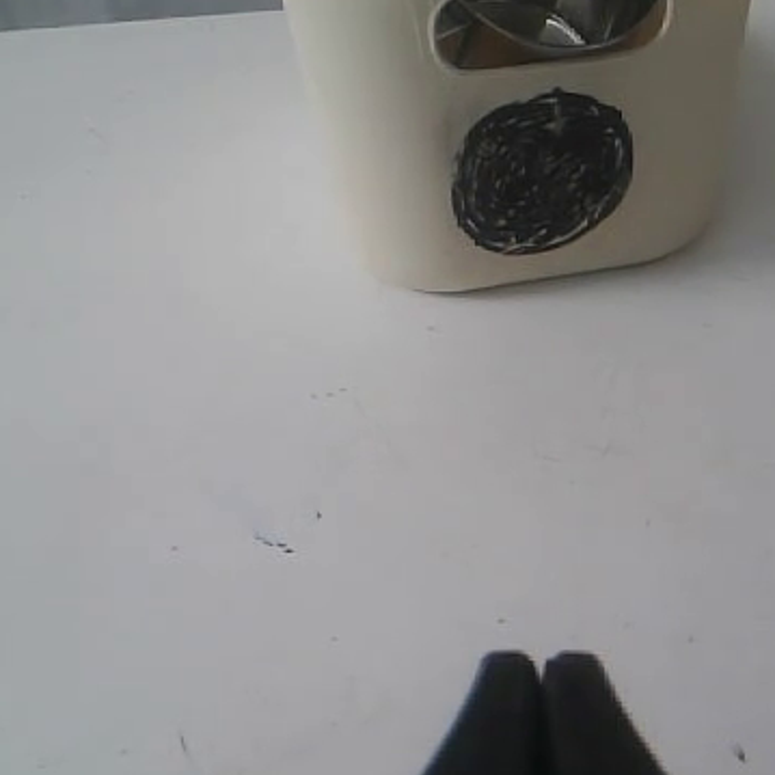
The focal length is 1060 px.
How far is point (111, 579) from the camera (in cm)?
31.1
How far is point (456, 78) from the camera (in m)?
0.347
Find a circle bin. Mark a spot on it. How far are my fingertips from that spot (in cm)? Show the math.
Where the fingertips would meet: at (539, 729), depth ≈ 12.0 cm
Circle bin: at (525, 128), depth ≈ 36.5 cm
Forward = object depth − fingertip depth = 36.5 − 12.0 = 24.5 cm
Right of the fingertips ≈ -0.1 cm
Down from the fingertips ≈ -14.1 cm
Distance = √(forward² + right² + down²) = √(24.5² + (-0.1)² + (-14.1)²) = 28.3 cm
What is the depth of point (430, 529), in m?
0.322
